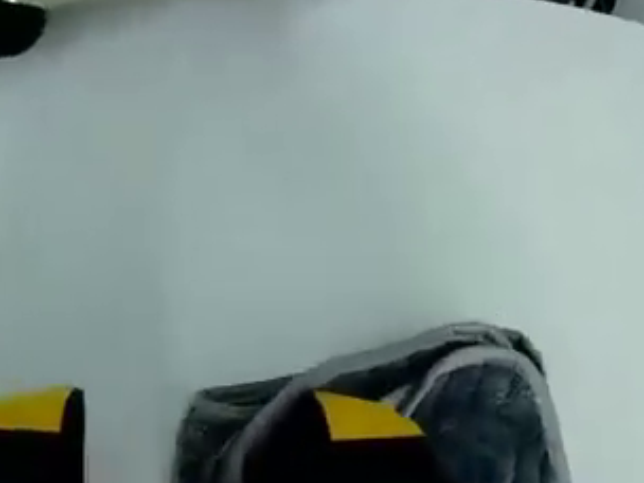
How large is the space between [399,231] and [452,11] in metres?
0.297

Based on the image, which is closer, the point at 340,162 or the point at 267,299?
the point at 267,299

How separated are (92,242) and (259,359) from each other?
0.106m

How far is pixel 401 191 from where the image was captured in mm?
267

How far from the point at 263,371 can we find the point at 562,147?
0.288 metres

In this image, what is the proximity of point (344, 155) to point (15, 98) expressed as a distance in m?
0.238

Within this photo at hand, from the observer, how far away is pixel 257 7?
0.358 meters

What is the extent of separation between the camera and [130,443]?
166 millimetres

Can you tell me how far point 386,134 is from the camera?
0.292m

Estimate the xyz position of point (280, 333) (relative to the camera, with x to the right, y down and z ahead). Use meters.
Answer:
(-0.018, 0.043, 0.207)

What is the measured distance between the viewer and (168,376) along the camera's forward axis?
185mm

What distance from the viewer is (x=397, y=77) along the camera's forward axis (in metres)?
0.329

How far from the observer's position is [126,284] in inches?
8.00

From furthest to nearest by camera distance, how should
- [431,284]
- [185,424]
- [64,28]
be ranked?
[64,28], [431,284], [185,424]

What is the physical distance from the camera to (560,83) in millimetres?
379

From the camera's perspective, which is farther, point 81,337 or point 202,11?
point 202,11

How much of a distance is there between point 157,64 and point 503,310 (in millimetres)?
285

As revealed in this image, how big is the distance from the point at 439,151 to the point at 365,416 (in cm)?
22.5

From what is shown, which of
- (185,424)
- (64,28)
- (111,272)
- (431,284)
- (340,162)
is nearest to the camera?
(185,424)

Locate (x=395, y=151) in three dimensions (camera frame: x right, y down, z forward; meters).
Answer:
(0.049, -0.056, 0.284)

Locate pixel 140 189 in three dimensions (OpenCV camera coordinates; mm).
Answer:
(-101, -28, 234)

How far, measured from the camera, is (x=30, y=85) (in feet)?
0.865

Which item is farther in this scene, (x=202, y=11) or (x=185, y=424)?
(x=202, y=11)
